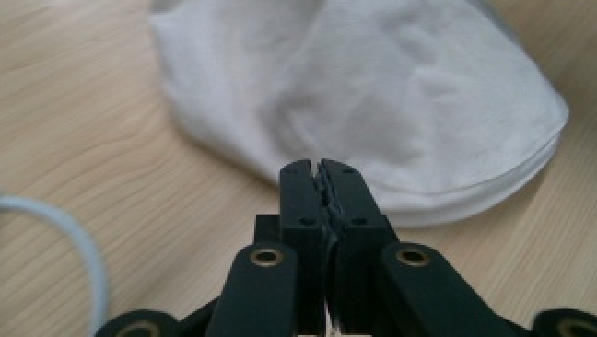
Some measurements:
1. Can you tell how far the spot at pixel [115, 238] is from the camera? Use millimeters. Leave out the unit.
187
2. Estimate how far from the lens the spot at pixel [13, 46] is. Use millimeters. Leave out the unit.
268
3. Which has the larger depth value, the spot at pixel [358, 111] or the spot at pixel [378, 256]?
spot at pixel [358, 111]
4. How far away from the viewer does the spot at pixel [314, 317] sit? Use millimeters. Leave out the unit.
80
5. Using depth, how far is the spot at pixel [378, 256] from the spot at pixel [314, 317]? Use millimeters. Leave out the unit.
19
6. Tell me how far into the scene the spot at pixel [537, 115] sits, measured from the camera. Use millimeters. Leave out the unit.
219
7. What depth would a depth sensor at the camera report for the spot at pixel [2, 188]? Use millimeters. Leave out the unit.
200
